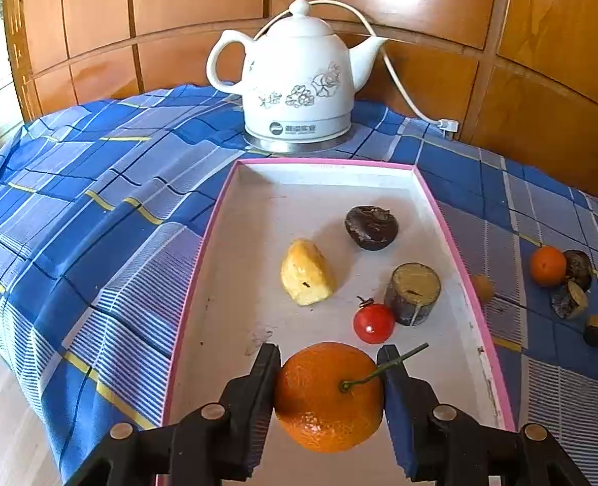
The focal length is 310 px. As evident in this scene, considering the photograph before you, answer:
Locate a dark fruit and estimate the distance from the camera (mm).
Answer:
[371,227], 243 mm

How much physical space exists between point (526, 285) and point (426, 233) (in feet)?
0.369

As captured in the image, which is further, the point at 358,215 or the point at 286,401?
the point at 358,215

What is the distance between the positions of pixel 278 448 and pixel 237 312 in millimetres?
97

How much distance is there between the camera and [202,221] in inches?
10.98

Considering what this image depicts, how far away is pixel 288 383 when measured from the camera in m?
0.093

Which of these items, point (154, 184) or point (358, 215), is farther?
point (154, 184)

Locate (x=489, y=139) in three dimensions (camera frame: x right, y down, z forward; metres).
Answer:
(0.322, -0.188, 0.447)

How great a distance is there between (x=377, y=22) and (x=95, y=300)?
20.93 inches

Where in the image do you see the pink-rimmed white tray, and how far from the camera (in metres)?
(418,229), 0.271 metres

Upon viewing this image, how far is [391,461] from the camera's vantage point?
136mm

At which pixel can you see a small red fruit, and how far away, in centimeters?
(373,324), 17.9 centimeters

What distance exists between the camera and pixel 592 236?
11.60 inches

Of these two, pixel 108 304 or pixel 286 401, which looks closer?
pixel 286 401

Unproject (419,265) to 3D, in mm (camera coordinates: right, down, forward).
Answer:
(83, 15, 204)

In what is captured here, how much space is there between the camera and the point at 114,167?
349 mm

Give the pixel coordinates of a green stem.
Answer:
(385, 367)

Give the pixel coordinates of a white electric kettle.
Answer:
[297,79]

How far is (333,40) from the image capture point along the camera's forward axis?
325mm

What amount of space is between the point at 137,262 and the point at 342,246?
17.4 centimetres

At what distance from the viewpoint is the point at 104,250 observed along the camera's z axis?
0.245m

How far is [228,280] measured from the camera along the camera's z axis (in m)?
0.232
